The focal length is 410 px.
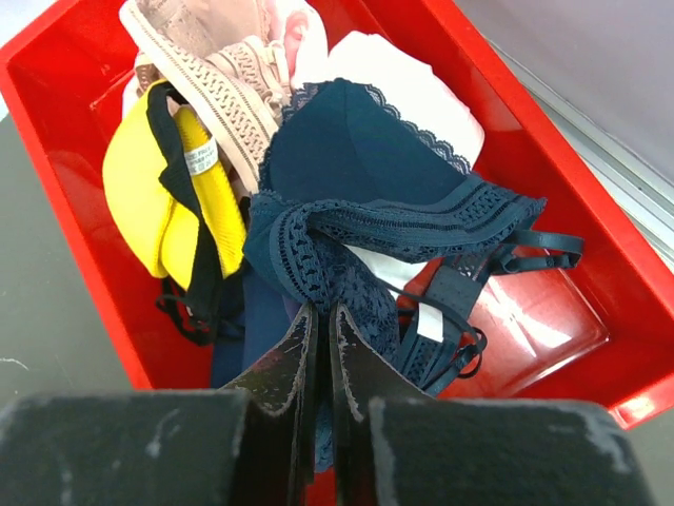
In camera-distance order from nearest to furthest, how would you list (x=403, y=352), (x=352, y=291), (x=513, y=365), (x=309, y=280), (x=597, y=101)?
(x=309, y=280) < (x=352, y=291) < (x=403, y=352) < (x=513, y=365) < (x=597, y=101)

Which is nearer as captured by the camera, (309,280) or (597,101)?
(309,280)

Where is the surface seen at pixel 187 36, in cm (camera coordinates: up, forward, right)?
(12.3, 22.8, -8.3)

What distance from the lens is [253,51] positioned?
22.9 cm

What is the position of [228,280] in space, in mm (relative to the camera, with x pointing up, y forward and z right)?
(-14, 235, -62)

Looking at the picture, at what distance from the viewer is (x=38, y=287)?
382mm

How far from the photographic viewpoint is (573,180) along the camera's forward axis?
21.7 cm

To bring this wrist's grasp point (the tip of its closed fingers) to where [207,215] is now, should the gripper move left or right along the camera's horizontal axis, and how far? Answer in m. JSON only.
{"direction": "left", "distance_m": 0.063}

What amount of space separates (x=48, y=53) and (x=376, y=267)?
0.31m

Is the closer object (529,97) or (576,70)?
(529,97)

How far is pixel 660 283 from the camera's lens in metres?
0.20

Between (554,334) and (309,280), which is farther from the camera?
(554,334)

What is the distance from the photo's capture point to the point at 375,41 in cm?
27.2

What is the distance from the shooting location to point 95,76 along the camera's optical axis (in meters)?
0.36

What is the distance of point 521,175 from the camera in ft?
0.84

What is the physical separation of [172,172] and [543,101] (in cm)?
29.2

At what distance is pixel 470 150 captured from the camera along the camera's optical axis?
257 mm

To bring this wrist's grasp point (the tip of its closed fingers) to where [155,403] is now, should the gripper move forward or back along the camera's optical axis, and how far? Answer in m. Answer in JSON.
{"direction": "back", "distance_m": 0.116}

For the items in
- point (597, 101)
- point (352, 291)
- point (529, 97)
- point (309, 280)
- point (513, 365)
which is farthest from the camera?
point (597, 101)

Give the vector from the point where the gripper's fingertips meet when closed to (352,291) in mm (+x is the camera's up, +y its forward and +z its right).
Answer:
(7, 11, 10)

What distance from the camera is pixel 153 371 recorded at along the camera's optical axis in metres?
0.26

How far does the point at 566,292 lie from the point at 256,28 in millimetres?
270

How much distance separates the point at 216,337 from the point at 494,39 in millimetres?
325

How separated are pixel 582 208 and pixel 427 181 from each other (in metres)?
0.09

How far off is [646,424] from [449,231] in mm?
205

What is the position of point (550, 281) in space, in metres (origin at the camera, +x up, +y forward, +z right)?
(-0.017, 0.278, 0.145)

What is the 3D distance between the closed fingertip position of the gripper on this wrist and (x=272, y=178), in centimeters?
6.6
